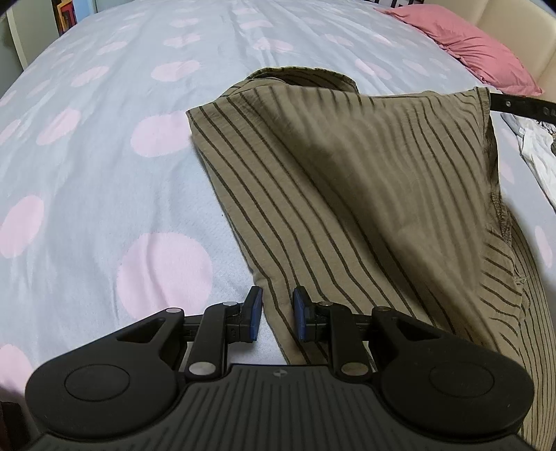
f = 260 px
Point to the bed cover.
(x=104, y=173)
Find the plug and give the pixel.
Not in view.
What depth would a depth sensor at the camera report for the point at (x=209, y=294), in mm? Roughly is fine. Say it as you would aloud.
One hundred sixty-five millimetres.
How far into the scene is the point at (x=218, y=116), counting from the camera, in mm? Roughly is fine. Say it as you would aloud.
One hundred ninety-four millimetres.
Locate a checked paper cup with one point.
Not in the image.
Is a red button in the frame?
No.
